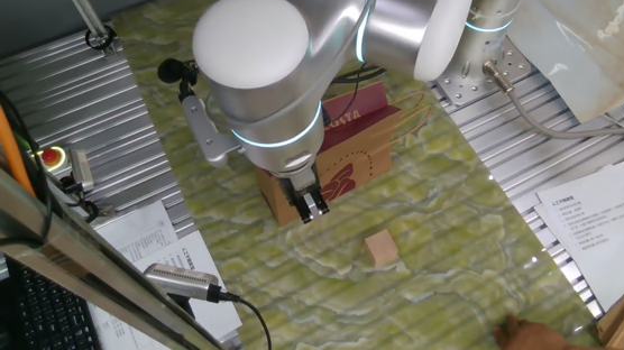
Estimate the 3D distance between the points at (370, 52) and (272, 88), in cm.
11.6
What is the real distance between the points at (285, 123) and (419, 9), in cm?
16.0
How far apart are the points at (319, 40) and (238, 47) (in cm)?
8.1
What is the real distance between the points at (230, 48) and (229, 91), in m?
0.05
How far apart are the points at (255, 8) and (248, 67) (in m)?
0.04
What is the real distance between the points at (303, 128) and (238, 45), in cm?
14.6
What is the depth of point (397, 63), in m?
0.49
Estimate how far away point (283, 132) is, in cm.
49.5
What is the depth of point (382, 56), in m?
0.49
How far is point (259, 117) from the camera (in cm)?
46.0
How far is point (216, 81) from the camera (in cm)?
42.0
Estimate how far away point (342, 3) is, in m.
0.45
